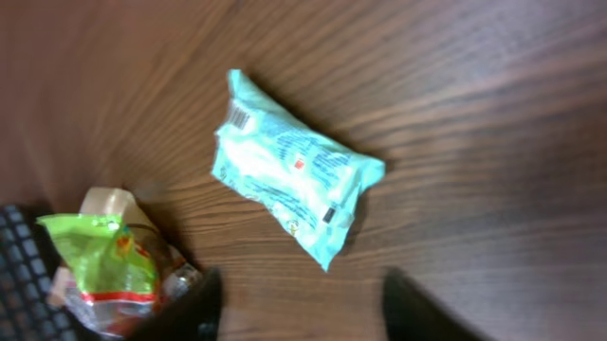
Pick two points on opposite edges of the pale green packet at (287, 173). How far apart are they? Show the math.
Actual size: about 11.0 cm
Edges: (218, 130), (353, 215)
Size in pixels = sqrt((353 - 218)^2 + (215 - 130)^2) = 160 px
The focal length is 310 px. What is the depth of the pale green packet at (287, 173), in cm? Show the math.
Depth = focal length * actual size / size in pixels = 310 * 11.0 / 160 = 21.3 cm
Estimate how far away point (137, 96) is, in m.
0.325
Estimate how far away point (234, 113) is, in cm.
20.8
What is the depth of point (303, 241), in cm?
20.5
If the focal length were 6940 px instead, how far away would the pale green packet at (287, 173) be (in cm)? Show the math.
Depth = focal length * actual size / size in pixels = 6940 * 11.0 / 160 = 477.1 cm
